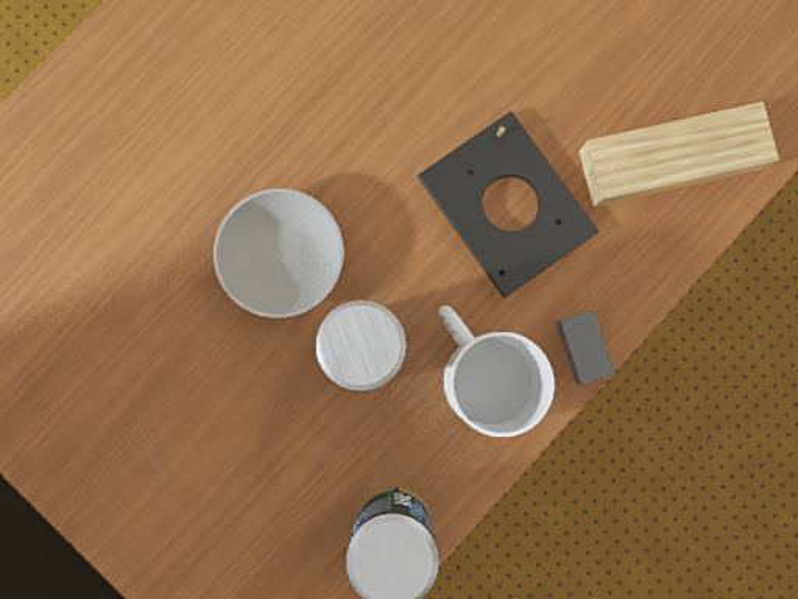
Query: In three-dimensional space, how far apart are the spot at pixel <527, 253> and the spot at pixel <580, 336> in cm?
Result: 8.6
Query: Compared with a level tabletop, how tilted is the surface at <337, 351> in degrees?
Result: 0
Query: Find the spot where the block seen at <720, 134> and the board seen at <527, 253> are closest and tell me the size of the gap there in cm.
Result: 1.2
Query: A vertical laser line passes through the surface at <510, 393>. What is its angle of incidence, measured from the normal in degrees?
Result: 0
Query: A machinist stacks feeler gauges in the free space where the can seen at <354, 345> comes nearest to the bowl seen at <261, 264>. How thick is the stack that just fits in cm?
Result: 2.3
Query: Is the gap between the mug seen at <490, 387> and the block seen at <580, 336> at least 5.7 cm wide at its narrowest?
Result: no
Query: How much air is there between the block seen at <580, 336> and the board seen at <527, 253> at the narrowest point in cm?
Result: 4.3
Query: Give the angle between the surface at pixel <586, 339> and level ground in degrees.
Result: 0
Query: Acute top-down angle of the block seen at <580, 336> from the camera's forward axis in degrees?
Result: 13
